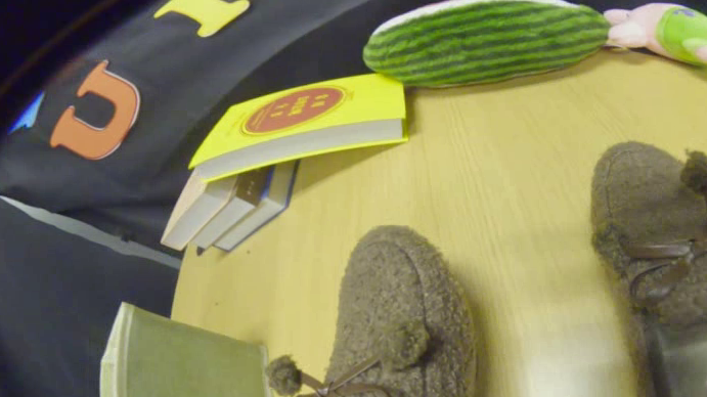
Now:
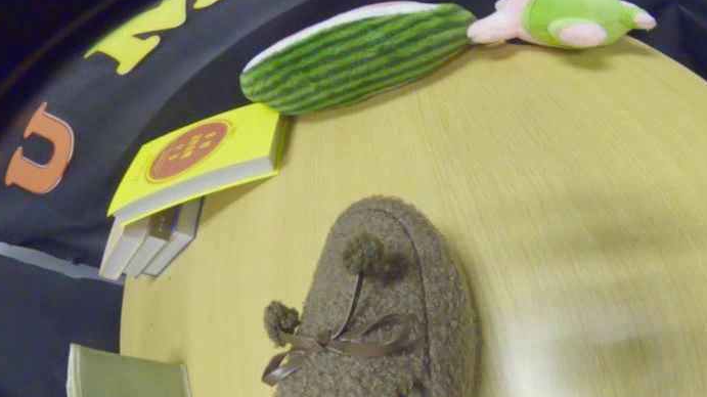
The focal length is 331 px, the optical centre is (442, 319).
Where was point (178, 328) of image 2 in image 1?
[258, 305]
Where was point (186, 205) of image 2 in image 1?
[283, 168]
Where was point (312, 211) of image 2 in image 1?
[472, 176]
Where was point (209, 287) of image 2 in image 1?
[312, 256]
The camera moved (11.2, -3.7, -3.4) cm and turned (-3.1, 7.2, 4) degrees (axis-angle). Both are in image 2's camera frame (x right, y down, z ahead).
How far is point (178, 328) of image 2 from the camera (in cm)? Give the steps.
Same point in image 1: (258, 305)
Lens distortion: too large to triangulate
Depth by eye ≈ 35.8 cm
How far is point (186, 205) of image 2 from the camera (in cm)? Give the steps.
Same point in image 1: (283, 168)
Lens distortion: too large to triangulate
Depth by eye ≈ 38.5 cm
